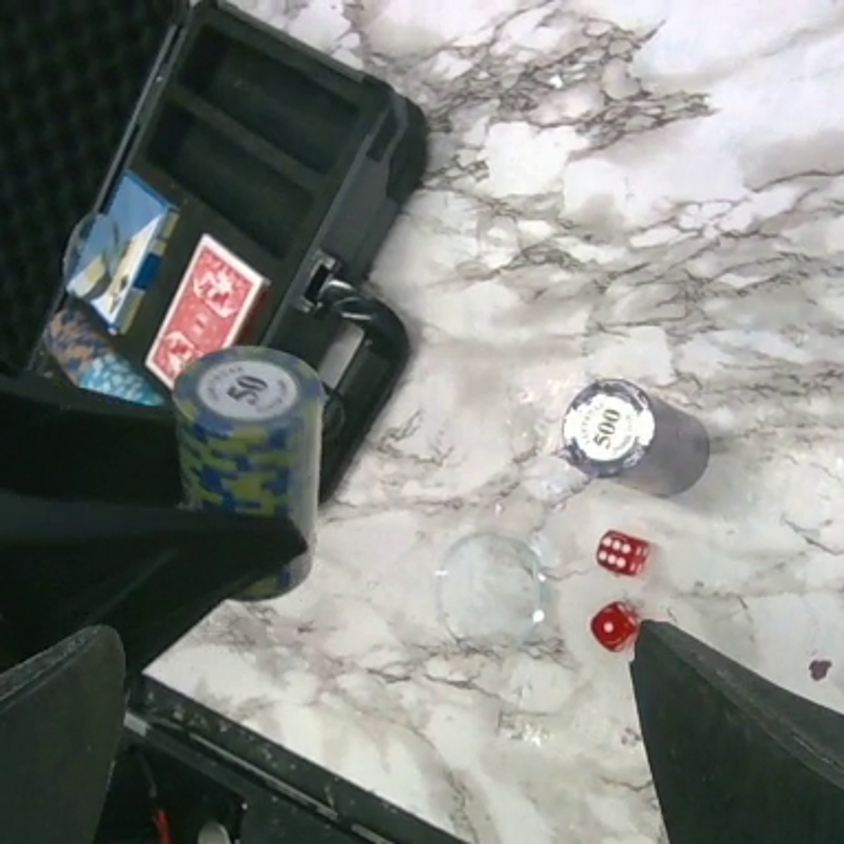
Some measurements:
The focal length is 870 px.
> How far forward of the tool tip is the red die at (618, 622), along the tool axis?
~14.1 cm
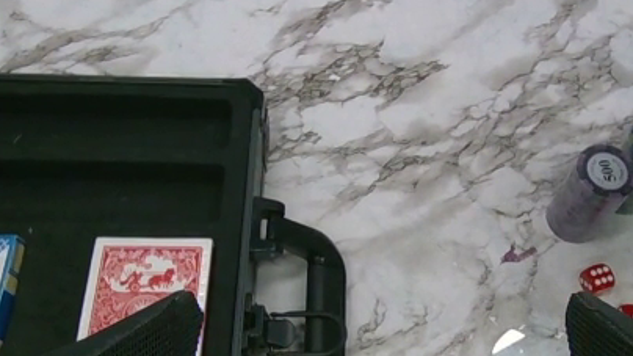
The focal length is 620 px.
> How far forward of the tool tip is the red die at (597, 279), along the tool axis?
~15.6 cm
